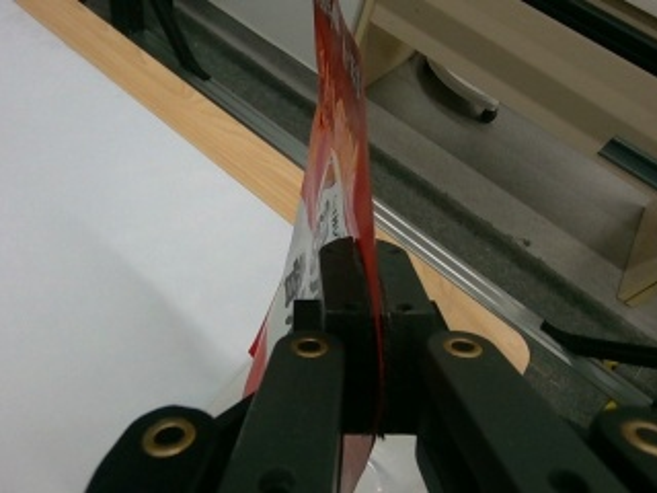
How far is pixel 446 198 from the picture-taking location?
1476 millimetres

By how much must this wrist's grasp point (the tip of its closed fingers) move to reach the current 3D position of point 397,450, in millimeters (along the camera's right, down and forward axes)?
(45, 146, 220)

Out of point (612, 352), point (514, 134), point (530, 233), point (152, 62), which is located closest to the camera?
point (152, 62)

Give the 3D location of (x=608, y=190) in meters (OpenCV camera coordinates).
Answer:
(1.081, -0.218, 1.732)

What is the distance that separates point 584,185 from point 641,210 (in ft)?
0.780

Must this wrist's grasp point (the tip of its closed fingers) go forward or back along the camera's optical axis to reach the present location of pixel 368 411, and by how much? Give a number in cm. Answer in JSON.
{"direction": "back", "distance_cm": 3.1}

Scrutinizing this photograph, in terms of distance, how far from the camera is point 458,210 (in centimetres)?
145.6

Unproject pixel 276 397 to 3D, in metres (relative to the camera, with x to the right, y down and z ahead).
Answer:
(-0.007, 0.020, 0.060)

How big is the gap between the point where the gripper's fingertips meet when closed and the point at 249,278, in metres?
0.303

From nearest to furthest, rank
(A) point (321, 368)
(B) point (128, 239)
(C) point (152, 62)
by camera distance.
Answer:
(A) point (321, 368), (B) point (128, 239), (C) point (152, 62)

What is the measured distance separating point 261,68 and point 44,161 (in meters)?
1.366

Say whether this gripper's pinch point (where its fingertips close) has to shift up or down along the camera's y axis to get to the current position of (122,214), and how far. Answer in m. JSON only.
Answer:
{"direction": "up", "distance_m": 0.036}

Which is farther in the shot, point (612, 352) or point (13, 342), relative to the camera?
point (612, 352)

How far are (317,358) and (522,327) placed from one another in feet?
4.267

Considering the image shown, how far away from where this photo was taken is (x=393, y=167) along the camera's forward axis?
4.938ft

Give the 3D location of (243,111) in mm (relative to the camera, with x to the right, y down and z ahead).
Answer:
(-285, -450, 1485)

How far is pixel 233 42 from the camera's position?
169.1 cm

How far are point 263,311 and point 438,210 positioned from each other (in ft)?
3.723

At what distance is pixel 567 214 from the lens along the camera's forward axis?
5.182ft

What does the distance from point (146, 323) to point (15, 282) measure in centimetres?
10.8

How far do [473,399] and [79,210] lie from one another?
1.392ft

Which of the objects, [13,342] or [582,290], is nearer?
[13,342]

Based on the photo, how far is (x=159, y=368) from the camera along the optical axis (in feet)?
1.109

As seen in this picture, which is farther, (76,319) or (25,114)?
(25,114)

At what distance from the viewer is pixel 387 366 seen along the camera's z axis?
0.258 ft

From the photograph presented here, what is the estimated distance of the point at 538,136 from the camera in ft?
6.006

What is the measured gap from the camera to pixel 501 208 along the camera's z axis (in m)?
1.510
